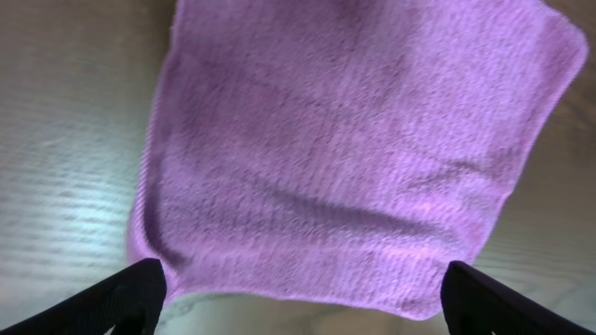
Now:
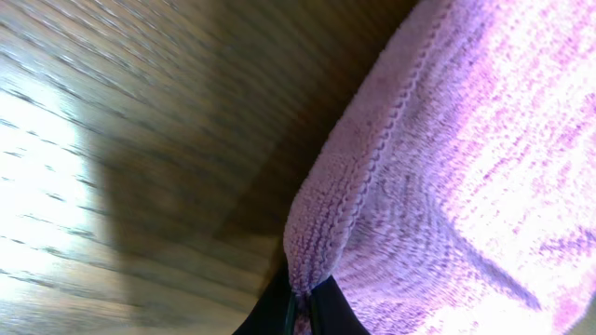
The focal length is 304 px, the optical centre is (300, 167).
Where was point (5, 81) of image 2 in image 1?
out of view
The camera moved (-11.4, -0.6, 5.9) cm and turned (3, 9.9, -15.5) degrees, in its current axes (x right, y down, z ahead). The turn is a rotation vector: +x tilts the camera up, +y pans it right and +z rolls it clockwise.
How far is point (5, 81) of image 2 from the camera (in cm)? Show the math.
In image 1: out of view, so can't triangulate
Depth ≈ 6.9 cm
